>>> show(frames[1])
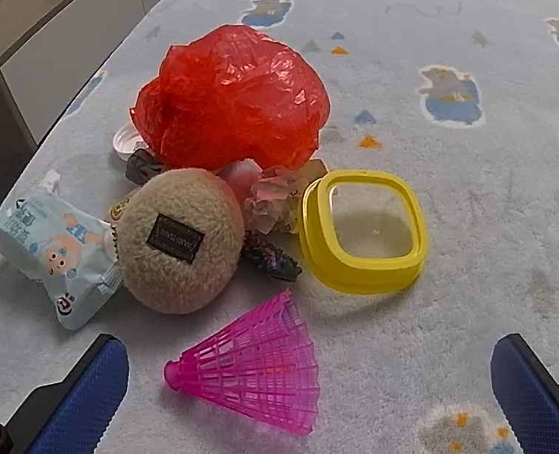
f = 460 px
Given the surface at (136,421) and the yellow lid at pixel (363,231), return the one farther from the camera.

yellow lid at pixel (363,231)

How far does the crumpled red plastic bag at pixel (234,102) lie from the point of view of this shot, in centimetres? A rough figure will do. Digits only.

22

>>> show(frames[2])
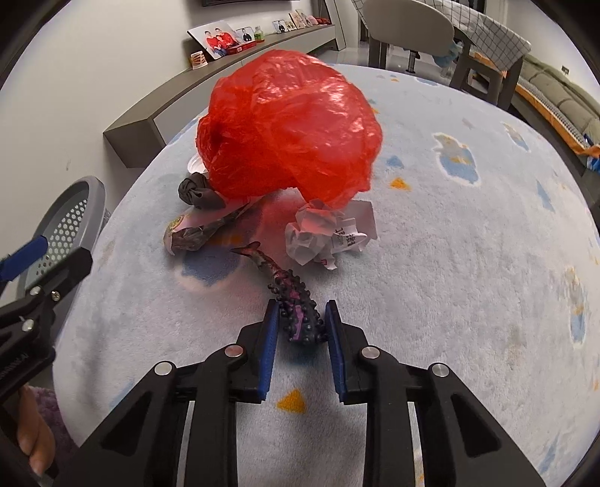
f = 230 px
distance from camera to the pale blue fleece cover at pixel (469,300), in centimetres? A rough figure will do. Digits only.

12

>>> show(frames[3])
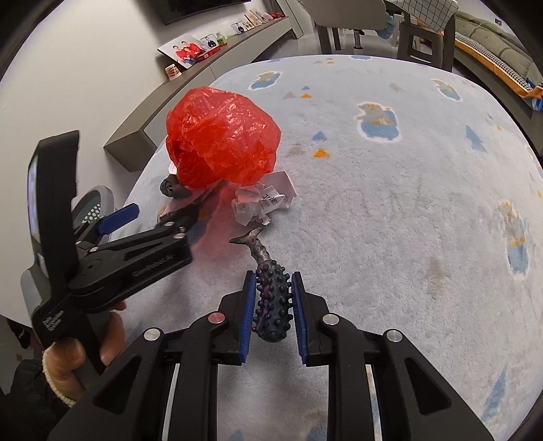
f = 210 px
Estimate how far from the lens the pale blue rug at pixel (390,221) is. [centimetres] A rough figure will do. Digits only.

15

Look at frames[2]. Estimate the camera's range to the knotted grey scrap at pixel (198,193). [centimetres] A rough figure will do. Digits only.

13

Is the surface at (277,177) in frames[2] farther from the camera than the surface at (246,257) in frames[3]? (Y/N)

N.

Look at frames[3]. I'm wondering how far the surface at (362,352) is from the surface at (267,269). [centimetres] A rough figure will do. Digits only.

8

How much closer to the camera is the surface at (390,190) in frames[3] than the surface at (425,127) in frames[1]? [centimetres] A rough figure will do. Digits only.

16

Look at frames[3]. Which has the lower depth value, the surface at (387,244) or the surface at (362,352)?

surface at (362,352)

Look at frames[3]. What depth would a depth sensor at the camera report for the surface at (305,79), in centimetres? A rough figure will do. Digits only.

29

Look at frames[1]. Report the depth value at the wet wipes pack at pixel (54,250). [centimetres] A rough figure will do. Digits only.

23

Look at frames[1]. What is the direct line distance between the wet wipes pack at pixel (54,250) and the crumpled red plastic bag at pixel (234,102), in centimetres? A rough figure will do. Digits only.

13

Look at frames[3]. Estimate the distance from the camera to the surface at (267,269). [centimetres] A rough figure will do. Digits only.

12

